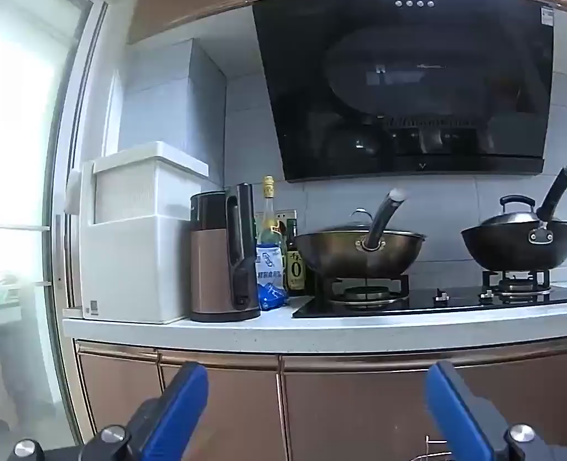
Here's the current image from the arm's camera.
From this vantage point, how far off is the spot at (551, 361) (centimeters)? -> 43.3 cm.
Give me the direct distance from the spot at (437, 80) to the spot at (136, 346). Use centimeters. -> 95.9 cm.
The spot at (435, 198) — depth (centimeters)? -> 105.2 cm.
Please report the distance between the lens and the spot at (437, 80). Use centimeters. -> 77.1 cm.
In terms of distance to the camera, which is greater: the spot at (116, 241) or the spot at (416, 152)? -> The spot at (416, 152).
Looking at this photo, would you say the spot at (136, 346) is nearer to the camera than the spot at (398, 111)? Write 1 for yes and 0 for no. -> 1
